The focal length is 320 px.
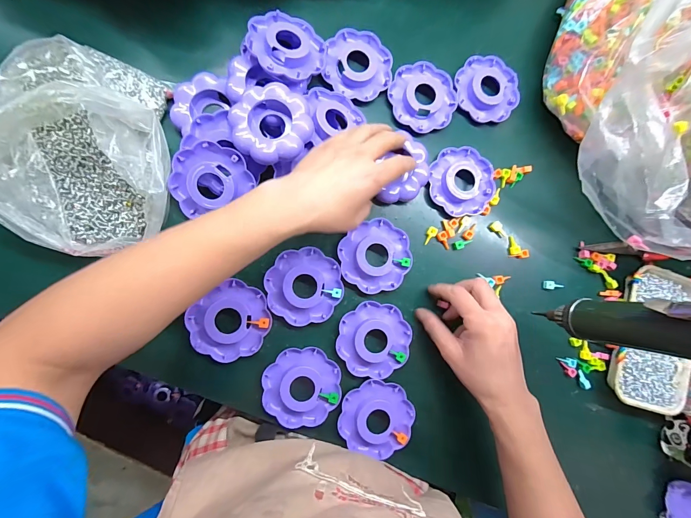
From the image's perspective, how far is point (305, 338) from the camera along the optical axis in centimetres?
37.0

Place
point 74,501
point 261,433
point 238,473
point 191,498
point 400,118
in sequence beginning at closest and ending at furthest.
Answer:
1. point 74,501
2. point 191,498
3. point 238,473
4. point 261,433
5. point 400,118

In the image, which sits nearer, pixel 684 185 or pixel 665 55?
pixel 665 55

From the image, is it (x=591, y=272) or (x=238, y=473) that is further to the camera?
(x=591, y=272)

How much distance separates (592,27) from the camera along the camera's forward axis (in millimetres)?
379

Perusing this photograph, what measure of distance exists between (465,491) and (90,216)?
529 millimetres

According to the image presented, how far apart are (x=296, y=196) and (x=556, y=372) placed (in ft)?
1.311

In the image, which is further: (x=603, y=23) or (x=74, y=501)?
(x=603, y=23)

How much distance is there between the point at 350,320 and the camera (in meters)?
0.371

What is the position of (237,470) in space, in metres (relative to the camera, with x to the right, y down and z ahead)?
(-0.093, 0.181, 0.274)

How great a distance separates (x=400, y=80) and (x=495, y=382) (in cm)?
36.2

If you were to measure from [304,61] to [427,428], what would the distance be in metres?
0.452

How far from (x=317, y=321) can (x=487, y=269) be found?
0.733 feet

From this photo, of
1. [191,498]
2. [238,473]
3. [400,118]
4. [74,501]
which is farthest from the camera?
[400,118]

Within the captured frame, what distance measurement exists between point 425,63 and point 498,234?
23.4 centimetres

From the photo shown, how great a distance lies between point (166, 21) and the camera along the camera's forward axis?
36.8 centimetres

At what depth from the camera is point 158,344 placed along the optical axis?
1.122 ft

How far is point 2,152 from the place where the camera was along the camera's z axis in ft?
0.971

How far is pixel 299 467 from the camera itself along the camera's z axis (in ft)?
0.857

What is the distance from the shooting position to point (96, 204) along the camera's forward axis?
0.335 meters

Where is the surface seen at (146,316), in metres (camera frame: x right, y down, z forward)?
(-0.150, 0.043, 0.241)

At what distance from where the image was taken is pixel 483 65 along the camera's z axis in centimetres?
41.6

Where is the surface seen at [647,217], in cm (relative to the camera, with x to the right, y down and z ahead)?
(34.3, -4.7, 36.4)
